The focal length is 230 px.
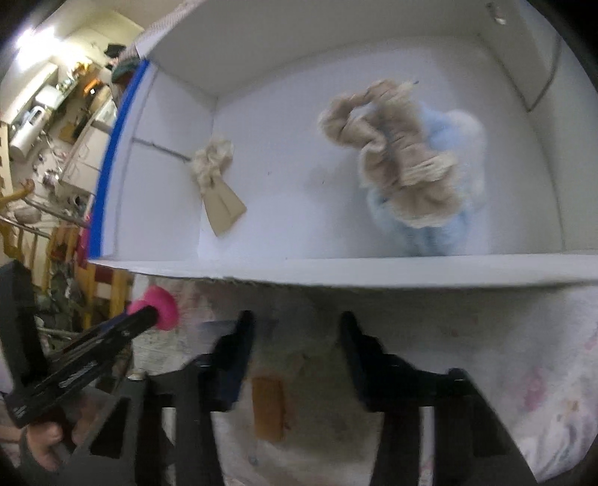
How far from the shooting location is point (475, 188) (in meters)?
0.087

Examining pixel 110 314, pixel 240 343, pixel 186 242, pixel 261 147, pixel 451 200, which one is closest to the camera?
pixel 451 200

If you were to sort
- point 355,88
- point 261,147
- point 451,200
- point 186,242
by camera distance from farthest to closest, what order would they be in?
point 186,242, point 261,147, point 355,88, point 451,200

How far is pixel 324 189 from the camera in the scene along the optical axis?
16.0 centimetres

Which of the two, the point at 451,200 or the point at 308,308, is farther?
the point at 308,308

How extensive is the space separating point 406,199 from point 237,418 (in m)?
0.198

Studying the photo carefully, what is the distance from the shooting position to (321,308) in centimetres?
14.9

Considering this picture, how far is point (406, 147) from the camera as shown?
0.076 meters

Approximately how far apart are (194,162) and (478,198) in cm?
23.8

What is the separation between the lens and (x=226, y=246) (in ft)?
0.669

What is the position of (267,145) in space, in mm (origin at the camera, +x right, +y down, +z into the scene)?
(-27, -103, 188)

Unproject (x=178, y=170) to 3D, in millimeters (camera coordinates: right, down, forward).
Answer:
(-122, -91, 200)

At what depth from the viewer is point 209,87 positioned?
0.697 ft

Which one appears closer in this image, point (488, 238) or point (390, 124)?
point (390, 124)

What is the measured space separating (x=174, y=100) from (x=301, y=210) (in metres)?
0.197

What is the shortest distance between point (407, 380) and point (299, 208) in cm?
13.6

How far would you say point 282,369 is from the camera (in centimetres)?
15.0

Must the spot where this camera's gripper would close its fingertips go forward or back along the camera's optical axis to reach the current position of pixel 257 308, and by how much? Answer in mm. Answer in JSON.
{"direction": "forward", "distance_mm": 43}

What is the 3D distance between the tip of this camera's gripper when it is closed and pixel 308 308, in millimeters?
25

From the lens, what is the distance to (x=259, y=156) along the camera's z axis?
0.192 m

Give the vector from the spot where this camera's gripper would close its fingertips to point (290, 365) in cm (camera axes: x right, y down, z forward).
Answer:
(-0.6, 3.7, 1.9)

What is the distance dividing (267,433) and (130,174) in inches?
9.51

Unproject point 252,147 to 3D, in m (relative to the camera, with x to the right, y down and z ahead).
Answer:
(-0.042, -0.106, 0.197)

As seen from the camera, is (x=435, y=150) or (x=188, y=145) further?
(x=188, y=145)

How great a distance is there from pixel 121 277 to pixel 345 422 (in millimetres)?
1529

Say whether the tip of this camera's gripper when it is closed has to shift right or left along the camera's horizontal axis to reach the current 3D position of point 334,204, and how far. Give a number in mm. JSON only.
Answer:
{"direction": "right", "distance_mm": 25}

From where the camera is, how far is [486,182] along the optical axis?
103 millimetres
